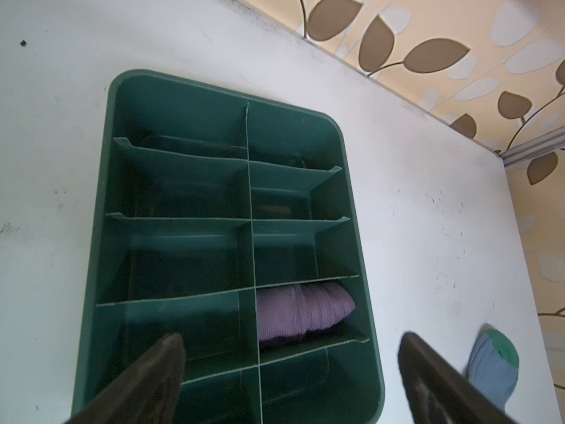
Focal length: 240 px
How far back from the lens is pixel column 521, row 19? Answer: Close to 38.9 cm.
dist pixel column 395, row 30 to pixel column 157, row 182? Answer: My estimate is 48.3 cm.
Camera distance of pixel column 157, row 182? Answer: Looks like 26.3 cm.
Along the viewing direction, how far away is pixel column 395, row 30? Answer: The depth is 43.4 cm.
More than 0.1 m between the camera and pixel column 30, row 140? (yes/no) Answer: yes
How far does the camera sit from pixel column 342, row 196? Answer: Roughly 28.0 cm.
